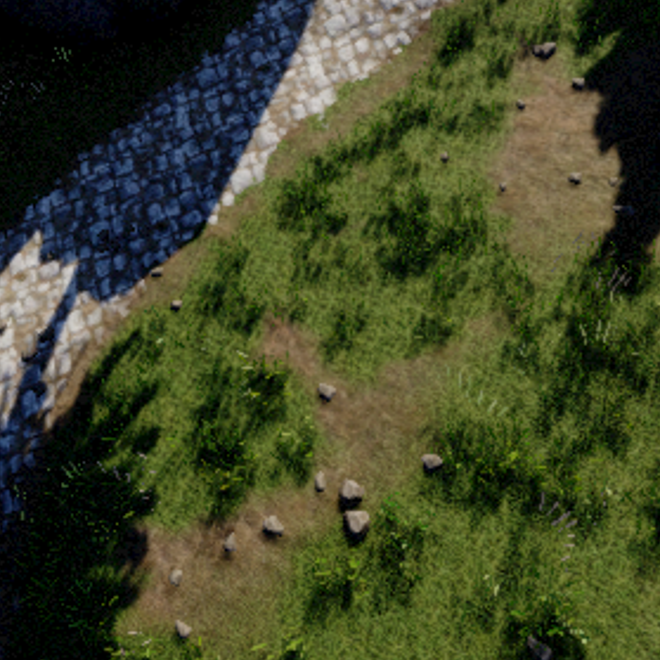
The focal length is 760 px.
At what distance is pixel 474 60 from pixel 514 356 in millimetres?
5593

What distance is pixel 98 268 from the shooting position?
1306cm

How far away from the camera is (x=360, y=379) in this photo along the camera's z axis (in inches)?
462

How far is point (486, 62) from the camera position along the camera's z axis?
13.7 meters

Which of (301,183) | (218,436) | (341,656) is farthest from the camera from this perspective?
(301,183)

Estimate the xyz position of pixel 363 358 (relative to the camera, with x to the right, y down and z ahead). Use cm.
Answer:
(41, 33, 1185)

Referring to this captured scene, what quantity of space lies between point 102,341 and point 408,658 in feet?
20.6

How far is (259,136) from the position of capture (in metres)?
13.7

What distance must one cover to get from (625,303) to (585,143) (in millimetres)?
2866

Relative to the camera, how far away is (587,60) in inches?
529

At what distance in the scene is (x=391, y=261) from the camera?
12416 mm

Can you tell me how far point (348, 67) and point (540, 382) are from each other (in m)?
6.68

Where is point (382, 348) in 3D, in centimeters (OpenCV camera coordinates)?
(70, 19, 1188)

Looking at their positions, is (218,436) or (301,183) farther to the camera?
(301,183)

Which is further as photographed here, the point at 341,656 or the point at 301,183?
the point at 301,183

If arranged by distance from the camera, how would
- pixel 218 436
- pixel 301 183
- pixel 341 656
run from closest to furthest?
pixel 341 656
pixel 218 436
pixel 301 183

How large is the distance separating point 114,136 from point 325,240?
4.99 m

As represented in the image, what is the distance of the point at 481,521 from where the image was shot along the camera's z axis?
10845 millimetres

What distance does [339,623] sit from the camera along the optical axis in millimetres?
10569

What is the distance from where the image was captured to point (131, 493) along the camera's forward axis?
11369 mm

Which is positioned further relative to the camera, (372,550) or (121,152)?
(121,152)

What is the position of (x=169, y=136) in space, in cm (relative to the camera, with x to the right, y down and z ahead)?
(-312, -378, 1403)

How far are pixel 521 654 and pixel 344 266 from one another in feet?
18.3
